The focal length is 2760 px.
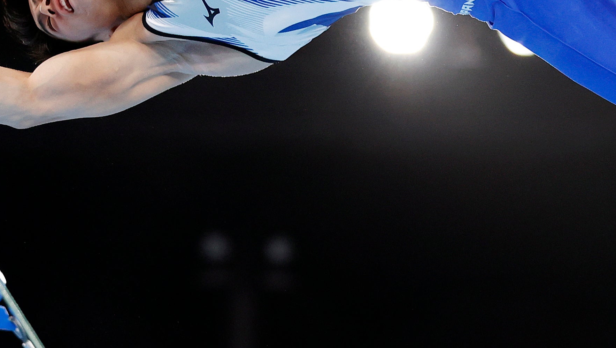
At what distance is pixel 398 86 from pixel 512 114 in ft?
2.57

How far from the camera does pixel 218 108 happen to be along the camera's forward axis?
665 inches

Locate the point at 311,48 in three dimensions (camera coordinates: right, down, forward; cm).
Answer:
(2, -70, 1533)

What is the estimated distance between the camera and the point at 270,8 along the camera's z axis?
17.5 ft

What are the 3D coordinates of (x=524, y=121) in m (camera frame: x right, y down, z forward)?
(1.31, -0.32, 16.75)

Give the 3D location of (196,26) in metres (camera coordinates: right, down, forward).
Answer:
(-0.22, -0.29, 5.40)

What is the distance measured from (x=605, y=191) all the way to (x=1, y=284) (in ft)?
59.9

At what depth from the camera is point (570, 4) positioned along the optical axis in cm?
550

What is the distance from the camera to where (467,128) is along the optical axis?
17054 millimetres

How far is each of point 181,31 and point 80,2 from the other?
0.68ft

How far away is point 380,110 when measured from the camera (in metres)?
18.0

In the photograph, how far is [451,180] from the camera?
2330 cm

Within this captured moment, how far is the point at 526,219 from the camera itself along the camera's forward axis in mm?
23274

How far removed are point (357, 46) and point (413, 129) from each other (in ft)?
9.18

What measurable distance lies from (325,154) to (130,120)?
6.76 m

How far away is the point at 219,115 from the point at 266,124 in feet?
0.99

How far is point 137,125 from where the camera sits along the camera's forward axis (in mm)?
16724

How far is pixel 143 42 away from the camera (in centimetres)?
557
